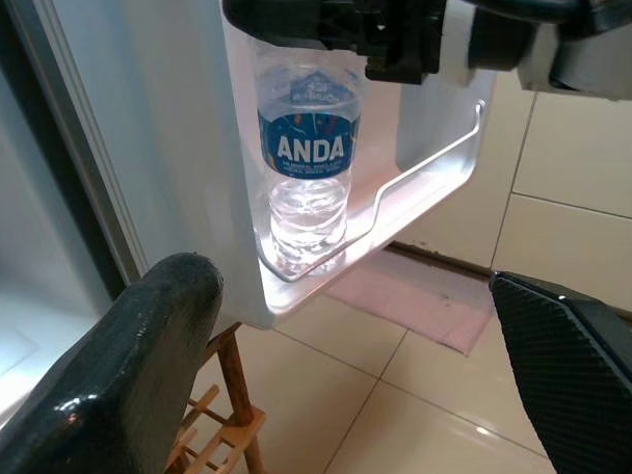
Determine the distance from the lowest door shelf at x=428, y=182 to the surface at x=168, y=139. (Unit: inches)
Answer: around 11.3 in
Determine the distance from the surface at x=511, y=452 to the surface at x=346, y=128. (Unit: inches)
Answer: around 33.6 in
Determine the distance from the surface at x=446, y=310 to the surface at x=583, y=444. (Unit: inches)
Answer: around 43.3 in
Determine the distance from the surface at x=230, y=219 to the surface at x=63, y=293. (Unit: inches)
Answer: around 7.0 in
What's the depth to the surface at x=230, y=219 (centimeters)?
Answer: around 23.3 cm
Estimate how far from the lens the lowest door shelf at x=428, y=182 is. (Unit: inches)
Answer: around 17.1 in
